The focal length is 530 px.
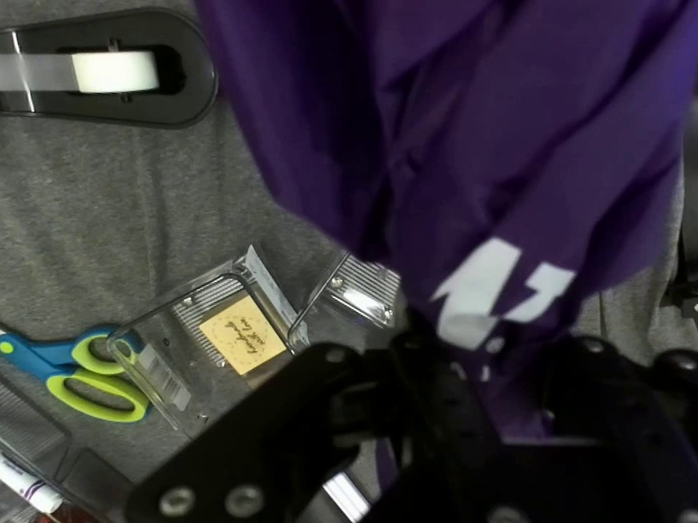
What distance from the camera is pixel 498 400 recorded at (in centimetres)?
13.3

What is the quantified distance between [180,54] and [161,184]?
0.11 meters

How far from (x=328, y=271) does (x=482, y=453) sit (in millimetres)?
329

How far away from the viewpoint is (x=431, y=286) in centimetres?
11.8

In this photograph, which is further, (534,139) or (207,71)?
(207,71)

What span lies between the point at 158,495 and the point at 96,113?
0.29m

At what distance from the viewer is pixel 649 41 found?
3.61 inches

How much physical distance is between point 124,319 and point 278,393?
36.1 centimetres

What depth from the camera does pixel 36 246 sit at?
40.9 cm

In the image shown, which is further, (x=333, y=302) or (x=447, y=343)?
(x=333, y=302)

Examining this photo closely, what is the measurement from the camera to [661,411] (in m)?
0.09

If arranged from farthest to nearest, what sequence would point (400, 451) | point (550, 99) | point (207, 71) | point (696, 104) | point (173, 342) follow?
1. point (173, 342)
2. point (696, 104)
3. point (207, 71)
4. point (400, 451)
5. point (550, 99)

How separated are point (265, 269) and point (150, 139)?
0.397ft

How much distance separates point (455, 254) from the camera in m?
0.11

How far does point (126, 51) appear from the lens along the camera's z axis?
305 mm

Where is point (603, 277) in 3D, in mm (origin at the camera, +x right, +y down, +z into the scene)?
(57, 3, 115)

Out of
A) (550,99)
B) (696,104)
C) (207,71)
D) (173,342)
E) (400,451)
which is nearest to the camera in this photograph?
(550,99)

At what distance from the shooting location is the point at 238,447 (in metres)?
0.09

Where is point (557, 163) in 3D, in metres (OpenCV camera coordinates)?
(0.039, -0.018, 0.098)

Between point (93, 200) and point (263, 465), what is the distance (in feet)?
1.18

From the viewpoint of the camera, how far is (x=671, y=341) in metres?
0.43

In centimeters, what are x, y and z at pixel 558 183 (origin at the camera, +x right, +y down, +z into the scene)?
(4.0, -1.5, 10.0)
